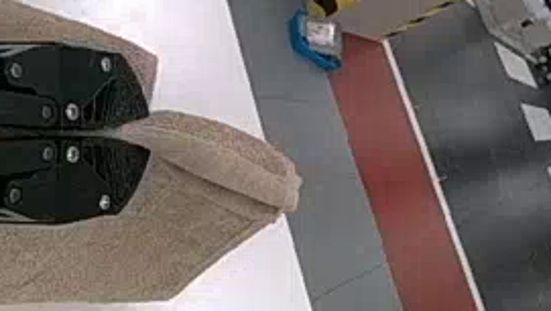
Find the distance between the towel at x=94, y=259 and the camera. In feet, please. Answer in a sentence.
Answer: The distance between the camera and the towel at x=94, y=259 comes out to 1.0 feet.
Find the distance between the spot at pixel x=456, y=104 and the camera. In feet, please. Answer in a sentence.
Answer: The distance between the camera and the spot at pixel x=456, y=104 comes out to 12.4 feet.
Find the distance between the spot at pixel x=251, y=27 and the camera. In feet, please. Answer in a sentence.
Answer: The distance between the camera and the spot at pixel x=251, y=27 comes out to 6.4 feet.
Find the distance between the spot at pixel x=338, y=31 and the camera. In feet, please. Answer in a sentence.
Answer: The distance between the camera and the spot at pixel x=338, y=31 comes out to 7.3 feet.
